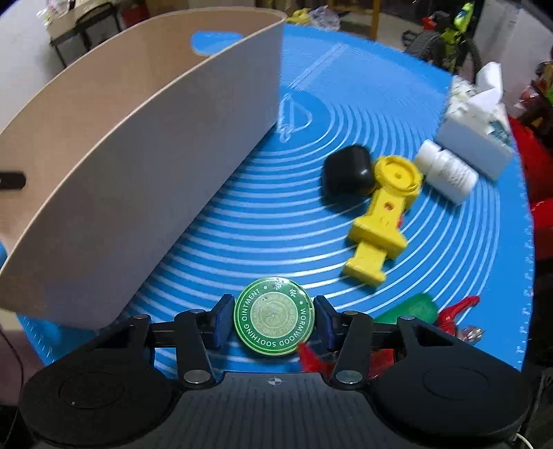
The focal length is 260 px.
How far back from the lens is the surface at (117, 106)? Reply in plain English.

243 mm, roughly.

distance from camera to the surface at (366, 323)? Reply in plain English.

Approximately 88 mm.

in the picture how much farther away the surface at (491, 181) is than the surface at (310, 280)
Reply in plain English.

About 38 mm further away.

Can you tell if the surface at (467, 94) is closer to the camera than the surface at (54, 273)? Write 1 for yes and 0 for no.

0

